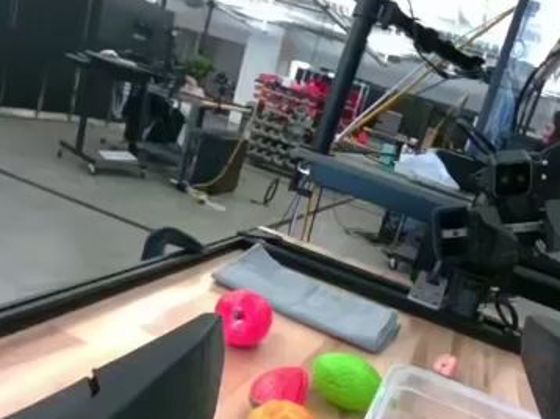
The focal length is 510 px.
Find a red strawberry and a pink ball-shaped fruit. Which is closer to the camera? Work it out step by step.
Red strawberry: pixel (282, 383), depth ≈ 36.0 cm
Pink ball-shaped fruit: pixel (243, 307), depth ≈ 43.6 cm
Compare the depths: 36.0 < 43.6
Closer: red strawberry
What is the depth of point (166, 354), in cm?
8.3
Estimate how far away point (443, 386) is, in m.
0.43
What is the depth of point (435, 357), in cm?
52.3
